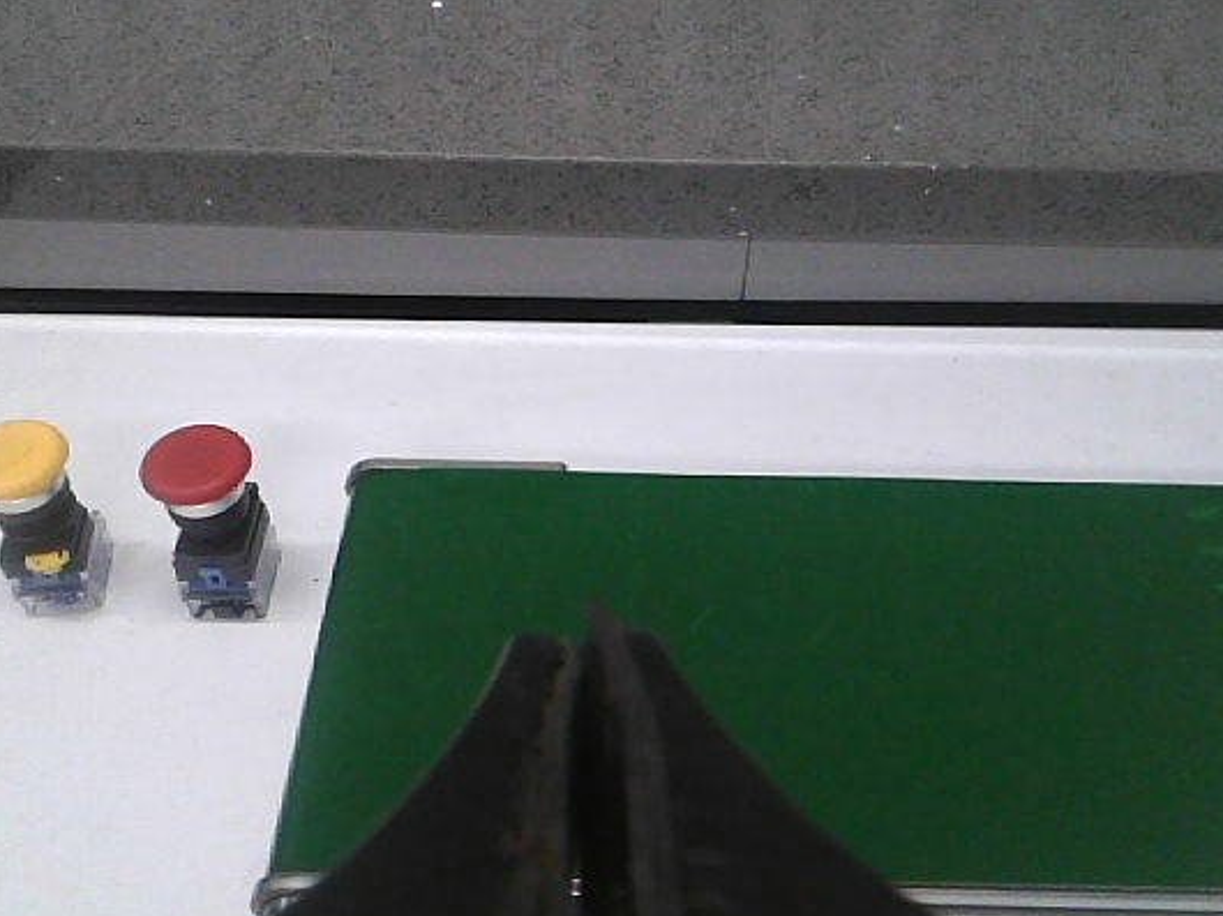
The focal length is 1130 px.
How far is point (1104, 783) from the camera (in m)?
0.33
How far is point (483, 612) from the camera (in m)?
0.37
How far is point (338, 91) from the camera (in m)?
0.55
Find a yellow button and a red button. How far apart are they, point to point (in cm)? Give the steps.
Yellow button: pixel (10, 462), depth ≈ 40.6 cm
Red button: pixel (194, 464), depth ≈ 40.6 cm
Gap across the image ≈ 6.5 cm
Depth gap = 40.6 − 40.6 = 0.0 cm
Distance = √(gap across the image² + depth gap²) = √(6.5² + 0.0²) = 6.5 cm
